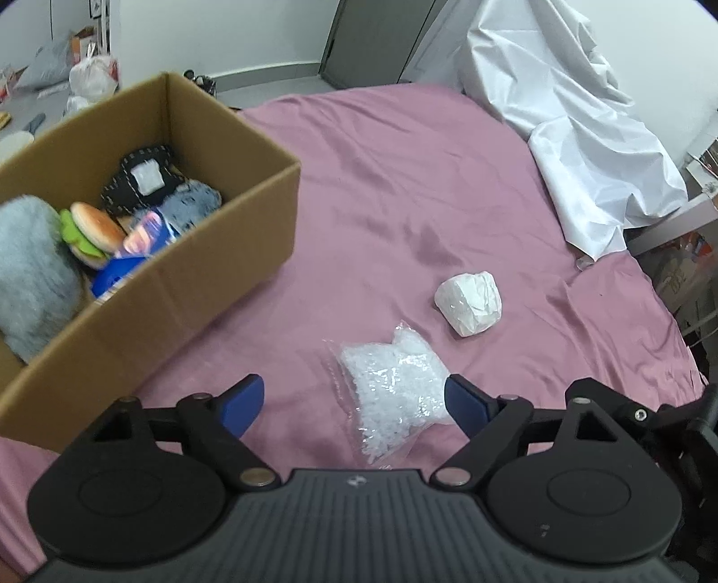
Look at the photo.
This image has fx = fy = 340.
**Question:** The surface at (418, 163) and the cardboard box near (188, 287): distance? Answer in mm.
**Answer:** Approximately 280 mm.

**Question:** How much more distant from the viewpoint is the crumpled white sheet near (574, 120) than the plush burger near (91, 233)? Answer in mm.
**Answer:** Approximately 305 mm.

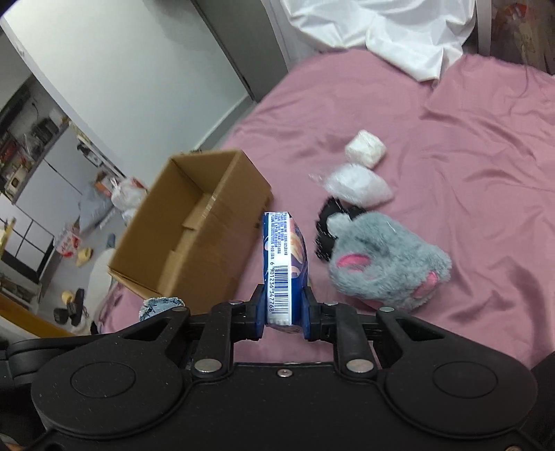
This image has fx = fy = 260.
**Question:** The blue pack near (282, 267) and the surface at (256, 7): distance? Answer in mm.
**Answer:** Approximately 1401 mm.

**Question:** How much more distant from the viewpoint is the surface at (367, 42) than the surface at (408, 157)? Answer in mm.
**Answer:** Approximately 190 mm.

